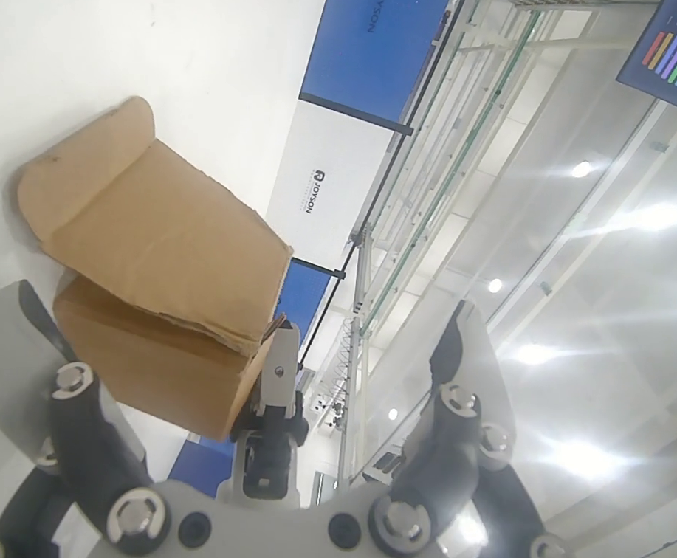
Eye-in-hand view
<question>From where this photo was taken, how far away is pixel (94,142) in cm? Leave out the unit.</question>
<answer>11</answer>
<question>Give me the depth of pixel (531,150). Answer in cm. Leave out the unit.</question>
<answer>529</answer>
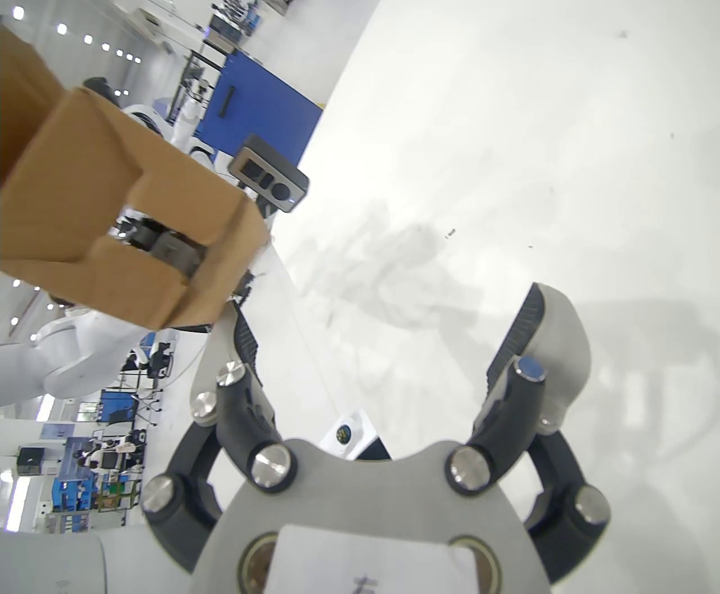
<question>From where this photo was taken, how far away is pixel (156,182) in cm? Leave out the unit.</question>
<answer>10</answer>
<question>Give me the depth of pixel (120,421). Answer in cm. Leave out the unit.</question>
<answer>420</answer>
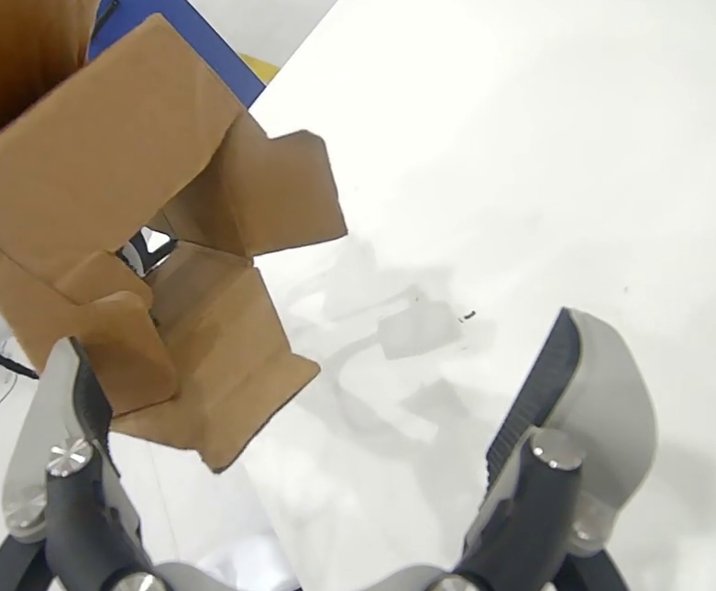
<question>From where this photo was taken, how far away is pixel (273,540) in cm? Leave out the unit.</question>
<answer>65</answer>
<question>Give me the depth of pixel (547,238). Answer in cm. Leave out the unit.</question>
<answer>32</answer>
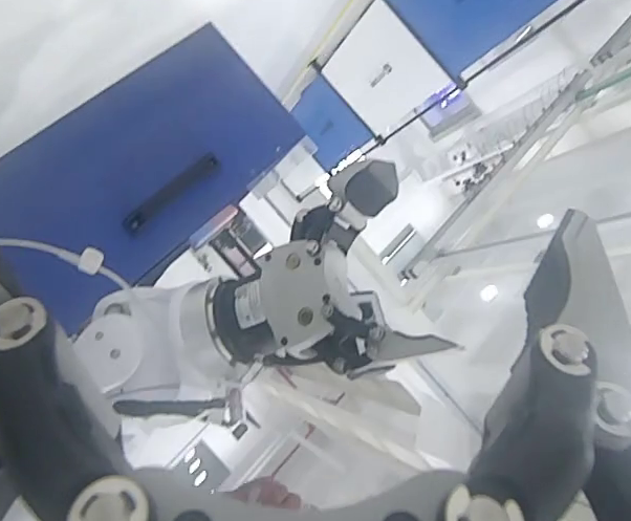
<question>From where this photo was taken, how far away is pixel (310,224) in cm? Leave out the unit.</question>
<answer>35</answer>
<question>Give me the depth of pixel (504,304). Answer in cm. Leave out the unit.</question>
<answer>644</answer>
